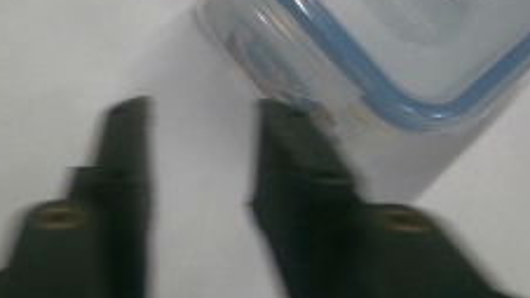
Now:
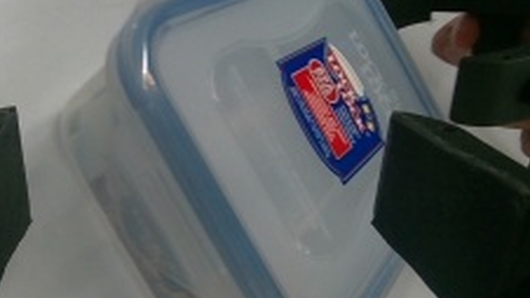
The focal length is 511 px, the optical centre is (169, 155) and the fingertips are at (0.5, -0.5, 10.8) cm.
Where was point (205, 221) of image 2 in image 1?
[303, 23]
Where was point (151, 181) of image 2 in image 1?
[259, 10]
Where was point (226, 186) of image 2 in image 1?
out of view
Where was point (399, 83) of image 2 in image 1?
out of view
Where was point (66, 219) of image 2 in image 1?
[212, 78]
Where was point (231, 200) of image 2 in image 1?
[325, 3]
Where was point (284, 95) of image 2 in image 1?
out of view
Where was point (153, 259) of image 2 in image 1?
[281, 85]
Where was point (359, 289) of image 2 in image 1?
[478, 72]
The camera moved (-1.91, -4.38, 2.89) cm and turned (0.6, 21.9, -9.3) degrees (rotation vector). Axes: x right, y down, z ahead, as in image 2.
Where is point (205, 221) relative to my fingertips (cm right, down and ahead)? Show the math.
Match in image 1: (303, 23)
Lens distortion: small
With the camera's turn undone = (303, 23) rotated by (-0.6, -21.9, 9.3) degrees = (124, 40)
Parallax in y = 40 - 221 = -181 px
Pixels from centre = 40 - 155 = -115 px
Depth = (focal length × move down - pixels from centre × move ahead) / parallax = (511 × (-4.38) - (-115) × 2.89) / (-181) = (-2238.18 - (-332.35)) / (-181) = -1905.83 / (-181) = 10.5 cm
Right of the camera = (x - centre x) × depth / focal length = (205 - 169) × 10.5 / 511 = 0.7 cm
Down from the camera = (y - centre y) × depth / focal length = (221 - 155) × 10.5 / 511 = 1.4 cm
From the fingertips = (right, down, depth) - fingertips = (0.7, 1.4, 10.5) - (0.5, -0.5, 10.8) = (0.2, 1.9, -0.3) cm
Between the fingers? maybe
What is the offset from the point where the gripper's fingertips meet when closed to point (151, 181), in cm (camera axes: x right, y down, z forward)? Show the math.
Match in image 1: (259, 10)
Lens distortion: small
With the camera's turn undone = (259, 10) rotated by (-0.6, -21.9, 9.3) degrees = (84, 16)
Parallax in y = 16 - 181 = -165 px
Pixels from centre = 16 - 155 = -139 px
Depth = (focal length × move down - pixels from centre × move ahead) / parallax = (511 × (-4.38) - (-139) × 2.89) / (-165) = (-2238.18 - (-401.71)) / (-165) = -1836.47 / (-165) = 11.1 cm
Right of the camera = (x - centre x) × depth / focal length = (151 - 169) × 11.1 / 511 = -0.4 cm
Down from the camera = (y - centre y) × depth / focal length = (181 - 155) × 11.1 / 511 = 0.6 cm
From the fingertips = (right, down, depth) - fingertips = (-0.4, 0.6, 11.1) - (0.5, -0.5, 10.8) = (-0.9, 1.1, 0.3) cm
Between the fingers? maybe
